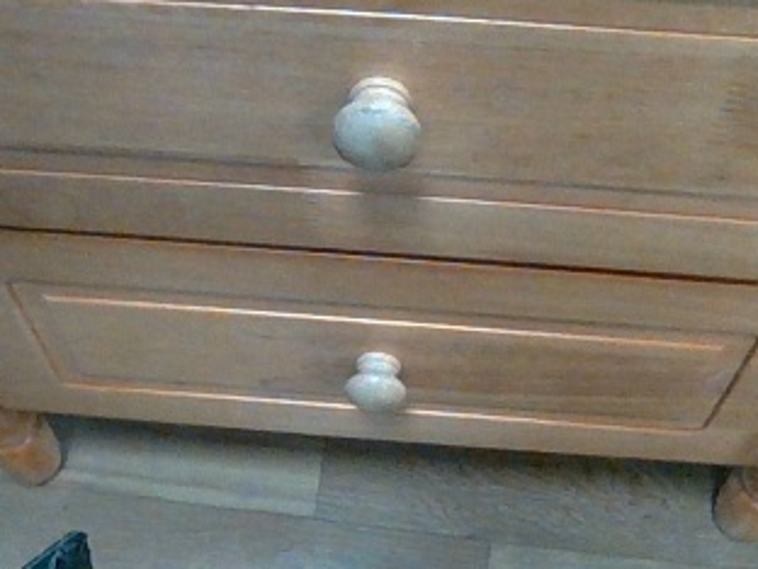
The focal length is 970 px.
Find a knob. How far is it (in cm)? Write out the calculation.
Location: (377, 130)
Endpoints: (376, 79), (376, 171)
Size in pixels = 171 − 79 = 92 px
True size ≈ 2.7 cm
Depth = focal length × true size / size in pixels = 970 × 2.7 / 92 = 28.5 cm
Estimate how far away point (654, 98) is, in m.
0.280
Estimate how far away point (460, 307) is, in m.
0.380
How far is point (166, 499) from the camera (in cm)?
57.8
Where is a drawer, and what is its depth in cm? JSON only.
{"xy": [555, 361], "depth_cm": 41.0}
